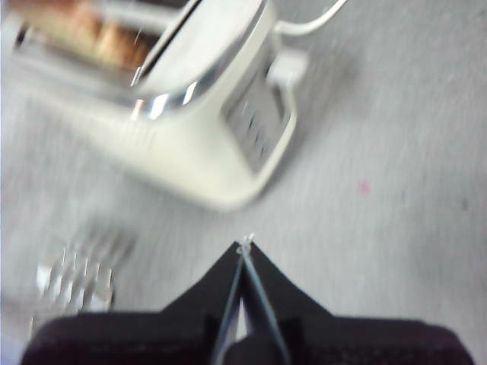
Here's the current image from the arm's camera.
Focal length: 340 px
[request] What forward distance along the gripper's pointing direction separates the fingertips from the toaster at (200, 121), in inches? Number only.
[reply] 4.8
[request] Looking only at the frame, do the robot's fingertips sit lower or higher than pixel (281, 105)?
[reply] lower
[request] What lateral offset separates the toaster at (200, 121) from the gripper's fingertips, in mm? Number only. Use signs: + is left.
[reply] +33
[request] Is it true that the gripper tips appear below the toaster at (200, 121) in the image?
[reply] yes
